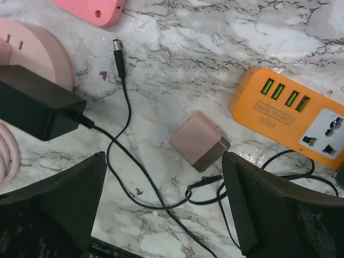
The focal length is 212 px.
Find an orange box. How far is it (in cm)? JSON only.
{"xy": [280, 108], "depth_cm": 16.9}
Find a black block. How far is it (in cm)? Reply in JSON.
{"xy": [37, 102], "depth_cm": 15.4}
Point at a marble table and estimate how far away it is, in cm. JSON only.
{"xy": [258, 32], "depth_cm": 18.4}
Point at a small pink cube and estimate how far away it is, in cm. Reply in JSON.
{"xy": [199, 140], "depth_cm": 19.2}
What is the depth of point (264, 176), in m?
0.098
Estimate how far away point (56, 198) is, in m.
0.084
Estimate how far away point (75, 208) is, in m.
0.100
